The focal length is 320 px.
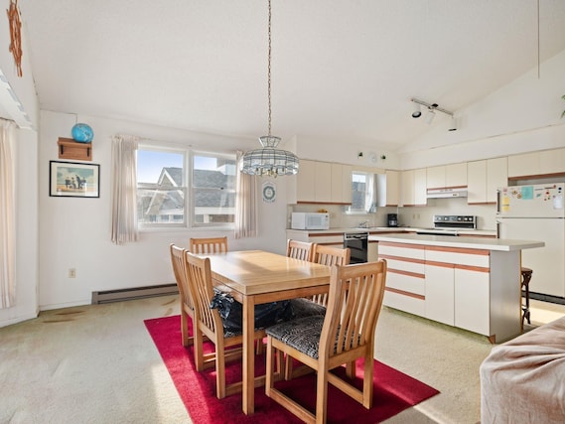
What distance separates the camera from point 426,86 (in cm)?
465

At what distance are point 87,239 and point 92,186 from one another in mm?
678

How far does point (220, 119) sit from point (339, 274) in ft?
11.6

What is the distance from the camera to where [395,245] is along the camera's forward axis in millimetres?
3673

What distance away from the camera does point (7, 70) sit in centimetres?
189

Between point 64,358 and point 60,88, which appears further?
point 60,88

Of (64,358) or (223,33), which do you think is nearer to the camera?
(64,358)

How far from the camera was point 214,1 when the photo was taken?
273 cm

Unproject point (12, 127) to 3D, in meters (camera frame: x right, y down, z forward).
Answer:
(-2.81, -0.88, 3.18)

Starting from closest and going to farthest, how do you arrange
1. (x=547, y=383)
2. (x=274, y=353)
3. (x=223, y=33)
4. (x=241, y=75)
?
(x=547, y=383)
(x=274, y=353)
(x=223, y=33)
(x=241, y=75)

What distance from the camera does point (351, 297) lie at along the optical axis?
5.52 ft

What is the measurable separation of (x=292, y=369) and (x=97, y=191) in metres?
3.25

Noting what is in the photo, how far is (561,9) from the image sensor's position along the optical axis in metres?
3.70

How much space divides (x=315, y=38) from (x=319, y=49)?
0.18m

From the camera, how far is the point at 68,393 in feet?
6.50

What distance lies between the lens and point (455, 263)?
311 cm

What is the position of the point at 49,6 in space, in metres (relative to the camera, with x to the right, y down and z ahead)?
(-1.87, -1.65, 2.46)

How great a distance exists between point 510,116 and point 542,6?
5.41 feet

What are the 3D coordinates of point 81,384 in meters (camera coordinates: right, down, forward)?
(-1.36, 1.17, 2.09)

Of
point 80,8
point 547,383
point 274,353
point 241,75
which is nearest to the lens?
point 547,383

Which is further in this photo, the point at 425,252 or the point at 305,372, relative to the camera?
the point at 425,252

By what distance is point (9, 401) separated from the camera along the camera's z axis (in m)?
1.88

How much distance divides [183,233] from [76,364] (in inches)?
92.4
